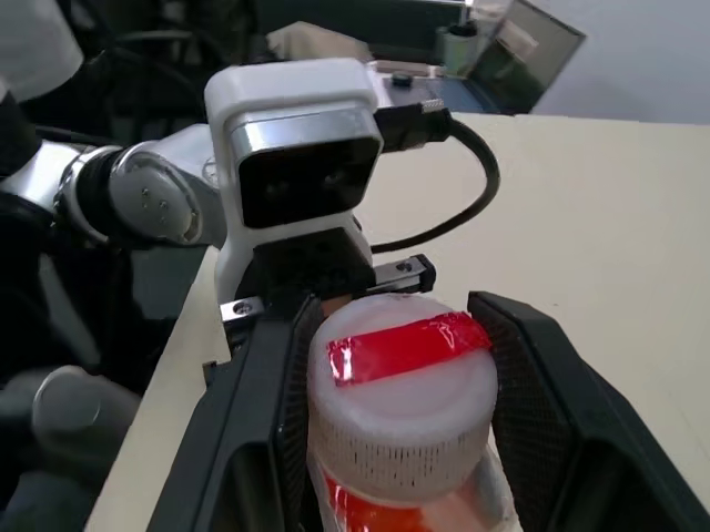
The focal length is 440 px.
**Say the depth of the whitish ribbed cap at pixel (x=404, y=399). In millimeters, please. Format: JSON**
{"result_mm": 76}

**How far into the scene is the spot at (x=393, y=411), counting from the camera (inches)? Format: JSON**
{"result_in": 2.9}

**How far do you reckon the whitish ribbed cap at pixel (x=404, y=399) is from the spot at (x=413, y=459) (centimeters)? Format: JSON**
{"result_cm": 1.0}

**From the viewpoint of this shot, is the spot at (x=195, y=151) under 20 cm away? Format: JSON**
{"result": false}

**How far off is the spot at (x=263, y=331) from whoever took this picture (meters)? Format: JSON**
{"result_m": 0.079}

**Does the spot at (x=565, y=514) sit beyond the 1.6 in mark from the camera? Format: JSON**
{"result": true}

